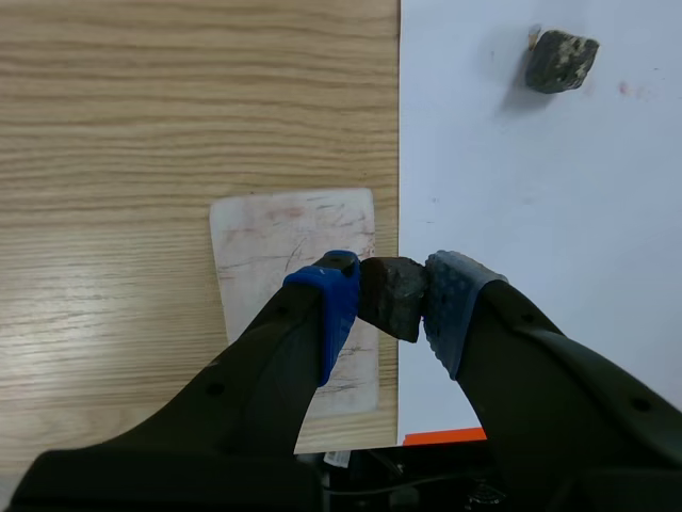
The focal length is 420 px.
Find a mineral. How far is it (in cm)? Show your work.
Pixel: (388, 294)
Edge pixels: (391, 335), (394, 257)
Size in the image = sqrt((394 - 391)^2 + (335 - 257)^2) = 78 px
Real size: about 2.7 cm
Distance = focal length * real size / size in the image = 420 * 2.7 / 78 = 14.5 cm
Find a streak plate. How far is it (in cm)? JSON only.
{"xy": [288, 250], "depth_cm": 16.2}
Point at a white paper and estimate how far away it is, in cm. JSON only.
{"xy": [534, 192], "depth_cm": 17.3}
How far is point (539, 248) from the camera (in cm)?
18.2
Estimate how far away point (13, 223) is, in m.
0.162
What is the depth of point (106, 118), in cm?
15.3
